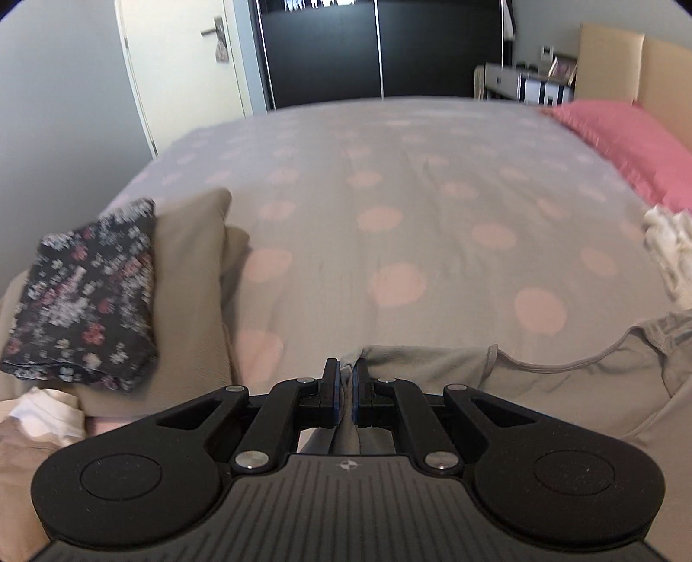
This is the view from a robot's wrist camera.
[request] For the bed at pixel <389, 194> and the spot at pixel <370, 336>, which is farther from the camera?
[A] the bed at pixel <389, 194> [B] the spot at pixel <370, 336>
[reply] A
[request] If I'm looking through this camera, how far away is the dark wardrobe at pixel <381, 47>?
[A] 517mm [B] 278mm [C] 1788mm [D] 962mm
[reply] C
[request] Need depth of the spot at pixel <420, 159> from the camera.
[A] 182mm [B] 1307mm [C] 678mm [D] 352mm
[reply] C
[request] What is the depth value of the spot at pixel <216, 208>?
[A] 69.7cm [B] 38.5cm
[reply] B
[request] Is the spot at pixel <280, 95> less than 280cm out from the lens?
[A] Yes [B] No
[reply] A
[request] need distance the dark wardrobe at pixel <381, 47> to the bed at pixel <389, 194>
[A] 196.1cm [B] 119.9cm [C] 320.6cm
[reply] A
